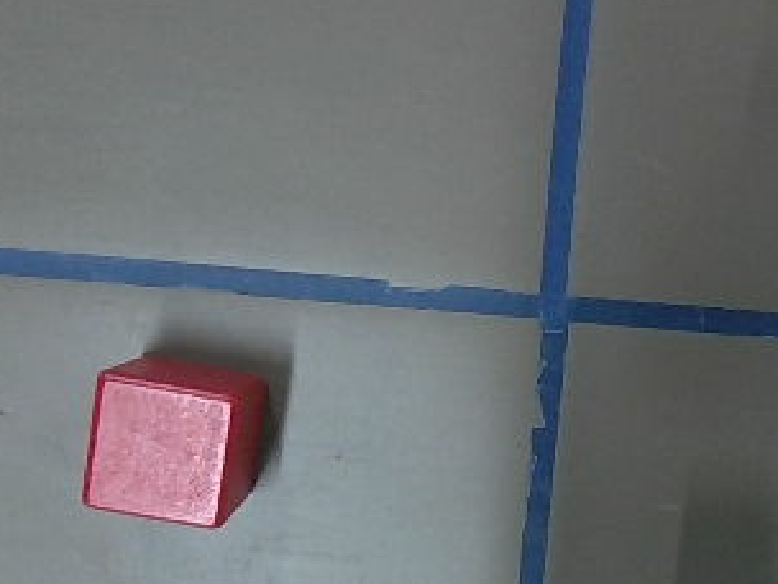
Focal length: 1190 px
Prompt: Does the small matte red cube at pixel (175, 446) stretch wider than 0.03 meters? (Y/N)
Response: Y.

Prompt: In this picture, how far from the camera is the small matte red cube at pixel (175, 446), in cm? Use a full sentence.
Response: Relative to the camera, the small matte red cube at pixel (175, 446) sits at a depth of 40.6 centimeters.

